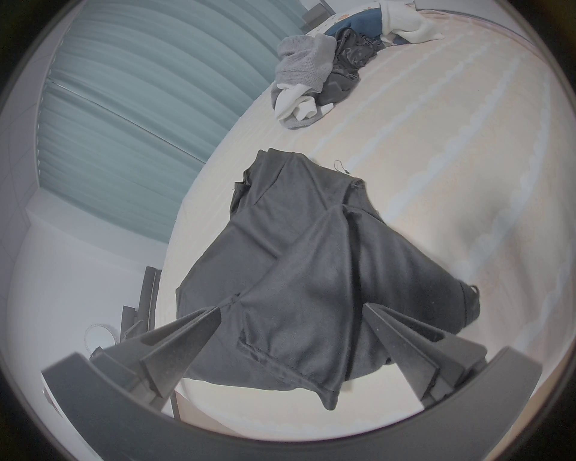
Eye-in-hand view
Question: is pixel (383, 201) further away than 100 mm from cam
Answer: Yes

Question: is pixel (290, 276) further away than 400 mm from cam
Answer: No

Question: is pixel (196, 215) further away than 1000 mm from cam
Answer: No

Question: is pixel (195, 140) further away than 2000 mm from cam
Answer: No

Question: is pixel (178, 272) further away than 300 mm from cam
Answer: Yes

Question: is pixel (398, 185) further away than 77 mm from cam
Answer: Yes

